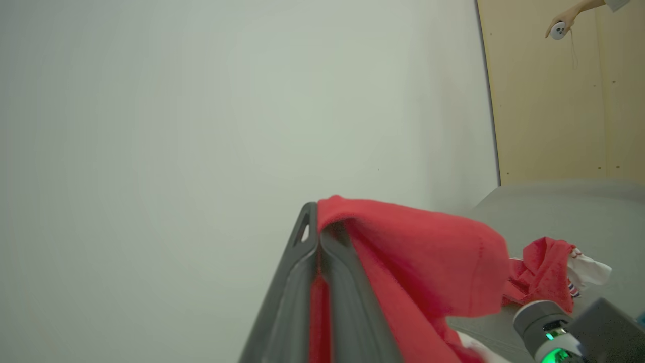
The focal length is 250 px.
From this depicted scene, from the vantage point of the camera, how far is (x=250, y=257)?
0.703 m

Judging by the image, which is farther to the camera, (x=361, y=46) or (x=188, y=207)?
(x=361, y=46)

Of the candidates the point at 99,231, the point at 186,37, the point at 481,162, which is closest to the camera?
the point at 99,231

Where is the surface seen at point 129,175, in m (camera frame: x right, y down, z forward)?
(-0.436, -0.037, 0.543)

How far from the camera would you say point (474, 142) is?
1486 millimetres

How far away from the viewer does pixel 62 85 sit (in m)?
0.472

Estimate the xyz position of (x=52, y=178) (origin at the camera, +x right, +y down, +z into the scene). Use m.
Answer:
(-0.544, -0.028, 0.465)

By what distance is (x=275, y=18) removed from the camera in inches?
29.69

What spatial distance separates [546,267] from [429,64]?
3.652 ft

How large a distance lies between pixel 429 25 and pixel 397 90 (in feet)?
1.602

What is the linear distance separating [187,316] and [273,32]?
845 millimetres

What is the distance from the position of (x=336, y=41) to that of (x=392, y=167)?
1.760 ft

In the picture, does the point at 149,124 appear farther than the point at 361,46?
No

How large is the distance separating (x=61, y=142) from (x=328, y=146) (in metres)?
0.681

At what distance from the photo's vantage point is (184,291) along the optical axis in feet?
1.975

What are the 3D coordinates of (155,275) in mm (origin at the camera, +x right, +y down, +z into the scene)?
(-393, 198, 569)

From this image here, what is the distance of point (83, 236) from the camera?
0.493 metres

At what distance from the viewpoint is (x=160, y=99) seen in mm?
579

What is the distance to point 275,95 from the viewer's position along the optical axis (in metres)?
0.751

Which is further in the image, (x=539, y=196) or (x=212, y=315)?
(x=539, y=196)

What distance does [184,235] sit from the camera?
606 mm

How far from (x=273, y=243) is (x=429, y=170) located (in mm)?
855

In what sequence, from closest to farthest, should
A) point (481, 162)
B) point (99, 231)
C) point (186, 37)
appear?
point (99, 231) < point (186, 37) < point (481, 162)
